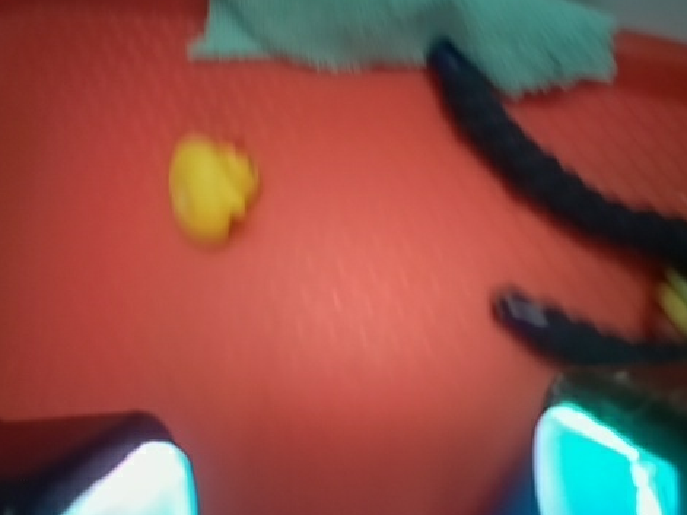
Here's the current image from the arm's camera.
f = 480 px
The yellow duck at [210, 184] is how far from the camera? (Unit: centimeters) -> 16.1 cm
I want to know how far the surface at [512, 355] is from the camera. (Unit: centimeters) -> 17.1 cm
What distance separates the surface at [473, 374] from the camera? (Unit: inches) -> 6.7 in
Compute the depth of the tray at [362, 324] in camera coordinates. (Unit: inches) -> 6.8 in
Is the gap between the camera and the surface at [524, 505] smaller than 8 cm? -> no
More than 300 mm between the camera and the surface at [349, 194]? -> no
